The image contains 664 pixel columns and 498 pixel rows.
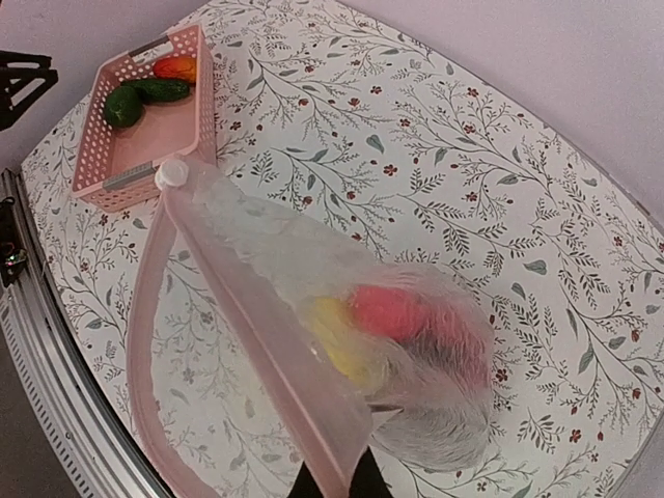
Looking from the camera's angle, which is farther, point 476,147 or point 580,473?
point 476,147

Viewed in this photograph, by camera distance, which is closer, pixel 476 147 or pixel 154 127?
pixel 476 147

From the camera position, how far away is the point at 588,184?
39.9 cm

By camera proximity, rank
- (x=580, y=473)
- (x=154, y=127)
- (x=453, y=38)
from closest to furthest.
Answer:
(x=580, y=473) → (x=453, y=38) → (x=154, y=127)

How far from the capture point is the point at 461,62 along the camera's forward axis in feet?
1.627

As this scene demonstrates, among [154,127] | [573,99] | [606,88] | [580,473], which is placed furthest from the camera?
[154,127]

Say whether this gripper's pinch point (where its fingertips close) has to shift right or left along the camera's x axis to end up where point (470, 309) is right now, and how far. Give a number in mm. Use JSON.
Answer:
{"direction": "right", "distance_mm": 145}

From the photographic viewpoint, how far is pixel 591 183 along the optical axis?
398mm

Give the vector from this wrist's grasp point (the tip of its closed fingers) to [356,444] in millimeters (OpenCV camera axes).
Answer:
(4, -6, -20)

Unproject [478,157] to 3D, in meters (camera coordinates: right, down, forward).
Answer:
(0.190, -0.117, 0.427)

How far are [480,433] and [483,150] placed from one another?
0.345 m

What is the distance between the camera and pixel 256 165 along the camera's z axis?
0.457 metres

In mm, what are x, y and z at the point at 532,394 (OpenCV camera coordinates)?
(219, 163, 324)

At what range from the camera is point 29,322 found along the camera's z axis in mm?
416

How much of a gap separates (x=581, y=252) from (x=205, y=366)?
0.477 meters

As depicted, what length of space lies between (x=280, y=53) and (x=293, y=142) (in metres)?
0.202

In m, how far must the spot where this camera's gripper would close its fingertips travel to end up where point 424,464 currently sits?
0.289

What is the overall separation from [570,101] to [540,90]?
0.161 ft

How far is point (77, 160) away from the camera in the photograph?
1.321 ft

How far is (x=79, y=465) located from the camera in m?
0.335

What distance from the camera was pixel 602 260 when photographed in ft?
1.189

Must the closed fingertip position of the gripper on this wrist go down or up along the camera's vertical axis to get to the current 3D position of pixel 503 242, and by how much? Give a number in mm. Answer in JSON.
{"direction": "up", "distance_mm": 58}

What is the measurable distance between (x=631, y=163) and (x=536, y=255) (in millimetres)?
217

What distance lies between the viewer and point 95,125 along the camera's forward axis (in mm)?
458

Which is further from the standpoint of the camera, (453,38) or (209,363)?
(453,38)

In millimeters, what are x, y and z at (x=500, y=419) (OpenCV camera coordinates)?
(179, 186, 320)

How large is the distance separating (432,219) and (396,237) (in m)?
0.048
